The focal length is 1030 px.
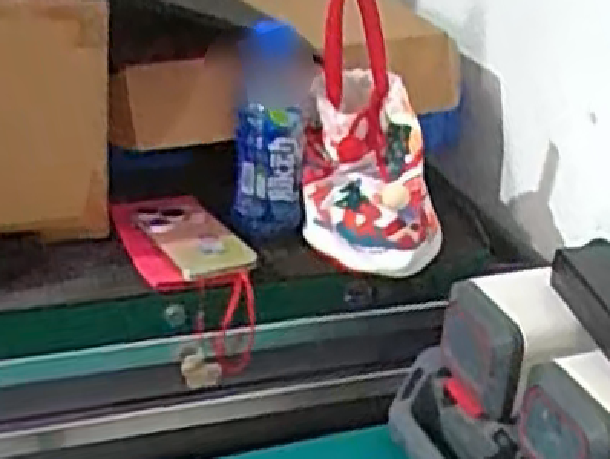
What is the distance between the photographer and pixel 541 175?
3.672 ft

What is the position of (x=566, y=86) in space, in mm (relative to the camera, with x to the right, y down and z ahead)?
(264, -144, 1039)

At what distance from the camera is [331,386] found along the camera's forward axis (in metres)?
1.028

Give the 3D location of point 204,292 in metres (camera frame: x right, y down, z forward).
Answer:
(-0.090, 0.057, 0.937)

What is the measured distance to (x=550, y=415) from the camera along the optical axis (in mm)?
775

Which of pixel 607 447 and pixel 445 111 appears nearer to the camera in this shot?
pixel 607 447

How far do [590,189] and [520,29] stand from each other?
192mm

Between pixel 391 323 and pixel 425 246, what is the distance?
0.280 ft

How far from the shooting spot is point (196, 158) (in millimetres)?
1063

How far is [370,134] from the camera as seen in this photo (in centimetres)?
100.0

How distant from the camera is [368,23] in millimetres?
1035

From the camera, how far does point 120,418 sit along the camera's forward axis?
38.54 inches

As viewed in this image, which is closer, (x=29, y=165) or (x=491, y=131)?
(x=29, y=165)

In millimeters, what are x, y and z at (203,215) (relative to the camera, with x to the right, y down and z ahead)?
(-97, -13, 998)

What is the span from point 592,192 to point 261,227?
0.335 metres

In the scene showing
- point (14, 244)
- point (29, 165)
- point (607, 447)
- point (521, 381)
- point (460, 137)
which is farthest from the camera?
point (460, 137)

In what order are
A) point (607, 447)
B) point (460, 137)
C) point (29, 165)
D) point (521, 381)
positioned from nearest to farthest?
point (607, 447) → point (521, 381) → point (29, 165) → point (460, 137)

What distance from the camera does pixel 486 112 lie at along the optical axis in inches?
46.73

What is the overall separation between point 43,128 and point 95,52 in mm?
129

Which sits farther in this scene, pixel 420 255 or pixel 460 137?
pixel 460 137

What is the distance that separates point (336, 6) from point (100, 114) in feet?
0.801

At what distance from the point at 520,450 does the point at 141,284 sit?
0.372 metres

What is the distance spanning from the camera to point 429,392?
3.088 ft
